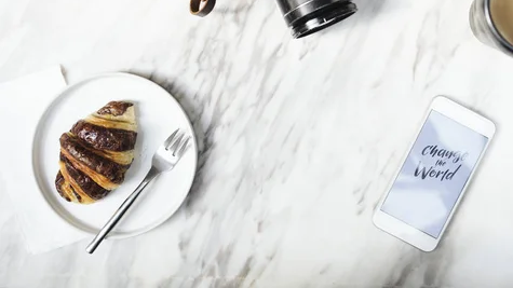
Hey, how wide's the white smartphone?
That'd be about 64 mm.
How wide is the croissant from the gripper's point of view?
It measures about 65 mm.
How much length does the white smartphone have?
About 135 mm.
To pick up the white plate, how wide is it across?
Close to 151 mm.
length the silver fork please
140 mm or so.
